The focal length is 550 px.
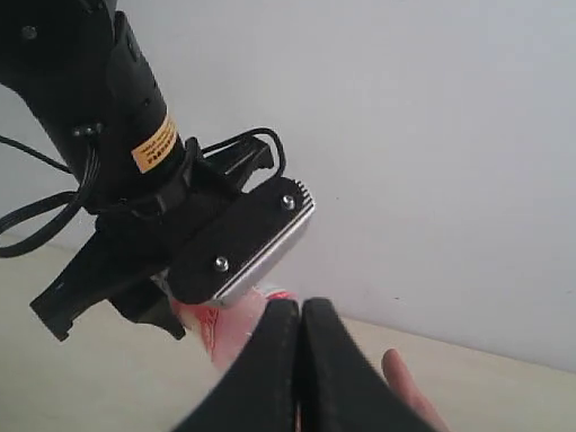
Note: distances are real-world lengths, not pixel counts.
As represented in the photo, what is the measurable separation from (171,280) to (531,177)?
496 millimetres

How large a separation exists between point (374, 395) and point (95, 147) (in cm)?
20.4

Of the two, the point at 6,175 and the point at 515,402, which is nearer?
the point at 515,402

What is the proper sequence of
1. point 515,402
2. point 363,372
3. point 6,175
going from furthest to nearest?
point 6,175 → point 515,402 → point 363,372

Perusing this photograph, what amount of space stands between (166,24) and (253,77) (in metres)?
0.145

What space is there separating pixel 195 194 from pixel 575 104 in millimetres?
484

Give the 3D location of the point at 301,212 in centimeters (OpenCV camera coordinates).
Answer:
(0.7, -0.2, 27.7)

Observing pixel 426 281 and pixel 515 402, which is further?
pixel 426 281

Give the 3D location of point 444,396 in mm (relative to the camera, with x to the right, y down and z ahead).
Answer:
(170, 195, 617)

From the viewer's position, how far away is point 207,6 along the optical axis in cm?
71.9

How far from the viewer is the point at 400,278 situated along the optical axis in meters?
0.728

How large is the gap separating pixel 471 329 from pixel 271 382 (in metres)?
0.682

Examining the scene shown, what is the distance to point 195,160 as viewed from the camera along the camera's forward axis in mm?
288

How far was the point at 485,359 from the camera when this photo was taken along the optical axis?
0.696 meters

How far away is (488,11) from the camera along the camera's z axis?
0.597 metres

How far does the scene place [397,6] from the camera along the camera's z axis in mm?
630

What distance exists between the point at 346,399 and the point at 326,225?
0.668 metres

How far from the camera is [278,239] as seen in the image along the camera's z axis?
0.271 meters

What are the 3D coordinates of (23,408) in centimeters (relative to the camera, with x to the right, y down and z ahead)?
(-25.4, 18.4, 55.5)

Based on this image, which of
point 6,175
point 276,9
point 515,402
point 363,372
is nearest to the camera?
point 363,372

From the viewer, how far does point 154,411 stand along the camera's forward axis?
0.562 m

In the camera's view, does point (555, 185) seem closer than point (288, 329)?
No

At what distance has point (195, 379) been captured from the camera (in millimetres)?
616
